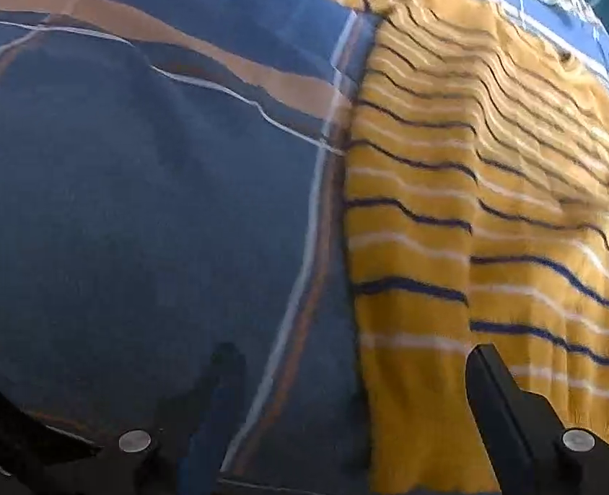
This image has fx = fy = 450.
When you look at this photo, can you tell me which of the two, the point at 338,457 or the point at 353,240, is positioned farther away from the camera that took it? point at 353,240
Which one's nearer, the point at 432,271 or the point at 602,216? point at 432,271
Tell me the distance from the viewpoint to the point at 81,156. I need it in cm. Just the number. 16.5
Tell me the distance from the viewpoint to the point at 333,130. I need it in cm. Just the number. 23.7
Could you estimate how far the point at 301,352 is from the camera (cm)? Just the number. 16.4
